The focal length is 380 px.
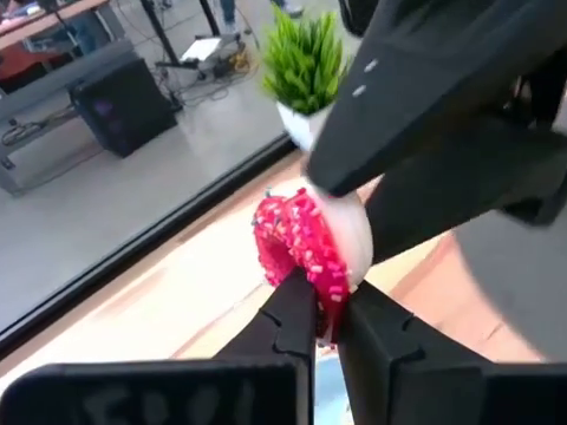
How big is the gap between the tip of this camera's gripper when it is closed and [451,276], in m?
0.237

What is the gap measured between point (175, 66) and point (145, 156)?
764mm

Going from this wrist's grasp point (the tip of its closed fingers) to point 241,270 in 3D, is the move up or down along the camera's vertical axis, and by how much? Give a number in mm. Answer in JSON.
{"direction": "down", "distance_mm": 37}

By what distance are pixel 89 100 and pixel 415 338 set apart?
2.421m

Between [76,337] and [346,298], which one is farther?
[76,337]

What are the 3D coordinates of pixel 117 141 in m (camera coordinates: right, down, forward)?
(-0.986, -0.424, 2.301)

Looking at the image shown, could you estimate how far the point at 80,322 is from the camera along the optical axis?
0.389 metres

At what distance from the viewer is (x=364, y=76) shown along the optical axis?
0.350ft

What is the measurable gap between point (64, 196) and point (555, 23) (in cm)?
259.9

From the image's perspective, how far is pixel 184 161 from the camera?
2.199m

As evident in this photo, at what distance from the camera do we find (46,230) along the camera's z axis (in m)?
2.065

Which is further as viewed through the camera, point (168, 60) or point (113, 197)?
point (168, 60)

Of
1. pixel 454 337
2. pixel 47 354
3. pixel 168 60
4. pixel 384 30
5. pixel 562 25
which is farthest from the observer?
pixel 168 60

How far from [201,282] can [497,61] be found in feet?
1.124

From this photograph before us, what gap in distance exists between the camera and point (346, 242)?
0.096m

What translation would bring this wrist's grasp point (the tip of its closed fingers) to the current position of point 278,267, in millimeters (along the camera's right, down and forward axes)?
(-15, -4, 6)

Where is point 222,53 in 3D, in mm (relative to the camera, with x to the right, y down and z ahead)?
(-439, -1150, 2794)

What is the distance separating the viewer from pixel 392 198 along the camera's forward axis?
0.127 meters

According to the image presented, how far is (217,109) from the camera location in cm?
258.2

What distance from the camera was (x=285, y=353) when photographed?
0.197 ft

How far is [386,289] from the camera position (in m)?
0.316

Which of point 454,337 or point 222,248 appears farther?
point 222,248

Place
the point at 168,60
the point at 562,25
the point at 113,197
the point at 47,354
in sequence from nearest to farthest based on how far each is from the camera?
the point at 562,25 → the point at 47,354 → the point at 113,197 → the point at 168,60

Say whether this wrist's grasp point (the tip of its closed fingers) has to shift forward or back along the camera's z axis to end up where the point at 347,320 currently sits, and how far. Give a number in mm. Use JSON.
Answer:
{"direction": "back", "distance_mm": 26}

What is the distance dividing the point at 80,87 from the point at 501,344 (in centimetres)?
234.8

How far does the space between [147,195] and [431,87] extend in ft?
6.886

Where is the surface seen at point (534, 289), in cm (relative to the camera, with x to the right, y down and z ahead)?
(18.9, 5.8, 27.9)
